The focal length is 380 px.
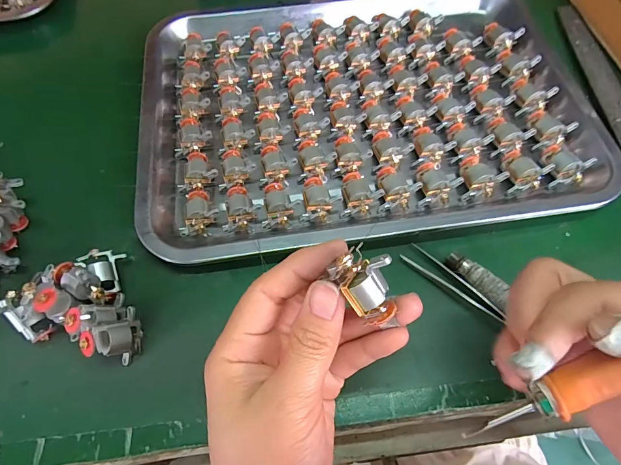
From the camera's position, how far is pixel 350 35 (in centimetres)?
35.9

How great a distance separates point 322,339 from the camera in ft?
0.51

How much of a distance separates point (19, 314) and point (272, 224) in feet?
0.53

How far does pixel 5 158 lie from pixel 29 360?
17.7 centimetres

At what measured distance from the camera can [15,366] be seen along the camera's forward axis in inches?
9.06

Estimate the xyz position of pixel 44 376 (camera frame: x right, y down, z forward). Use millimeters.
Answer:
(-162, 88, 229)

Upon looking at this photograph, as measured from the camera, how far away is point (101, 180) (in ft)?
0.99

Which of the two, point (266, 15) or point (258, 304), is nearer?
point (258, 304)

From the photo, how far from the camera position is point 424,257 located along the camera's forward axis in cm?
25.7

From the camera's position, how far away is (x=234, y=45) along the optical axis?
349mm

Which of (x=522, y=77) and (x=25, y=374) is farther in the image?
(x=522, y=77)

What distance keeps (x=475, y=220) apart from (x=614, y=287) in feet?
0.36

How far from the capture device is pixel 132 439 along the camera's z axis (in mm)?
210

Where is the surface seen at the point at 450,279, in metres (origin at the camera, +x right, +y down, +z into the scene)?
(0.091, 0.031, 0.246)

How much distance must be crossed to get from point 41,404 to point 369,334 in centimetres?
19.9

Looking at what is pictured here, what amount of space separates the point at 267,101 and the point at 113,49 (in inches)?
7.44

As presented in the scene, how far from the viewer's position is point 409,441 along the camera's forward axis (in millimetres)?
244

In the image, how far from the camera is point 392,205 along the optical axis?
0.888 ft

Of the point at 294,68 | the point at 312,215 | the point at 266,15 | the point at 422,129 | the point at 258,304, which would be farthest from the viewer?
the point at 266,15

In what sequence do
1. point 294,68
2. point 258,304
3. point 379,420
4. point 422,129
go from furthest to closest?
point 294,68, point 422,129, point 379,420, point 258,304

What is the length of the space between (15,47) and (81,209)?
219 millimetres

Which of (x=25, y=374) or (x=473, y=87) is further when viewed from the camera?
(x=473, y=87)

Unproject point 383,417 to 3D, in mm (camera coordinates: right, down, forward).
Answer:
(42, 106, 214)
